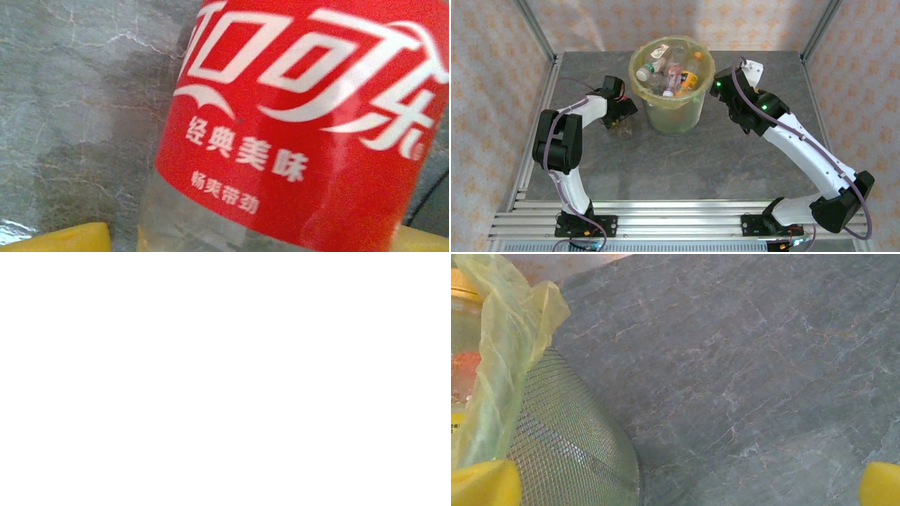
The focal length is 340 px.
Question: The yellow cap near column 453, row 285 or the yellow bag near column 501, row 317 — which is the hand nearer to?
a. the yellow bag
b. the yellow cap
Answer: a. the yellow bag

